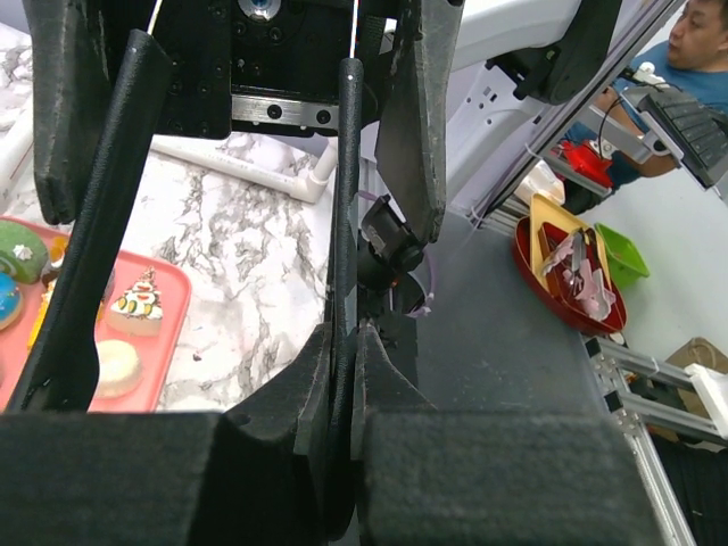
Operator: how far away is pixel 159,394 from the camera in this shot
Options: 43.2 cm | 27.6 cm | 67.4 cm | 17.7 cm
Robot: 43.2 cm
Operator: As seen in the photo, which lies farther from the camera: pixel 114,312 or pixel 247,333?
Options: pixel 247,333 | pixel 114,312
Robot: pixel 247,333
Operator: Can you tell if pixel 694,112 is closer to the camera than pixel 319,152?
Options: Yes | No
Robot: Yes
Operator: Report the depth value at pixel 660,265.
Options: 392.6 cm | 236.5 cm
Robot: 236.5 cm
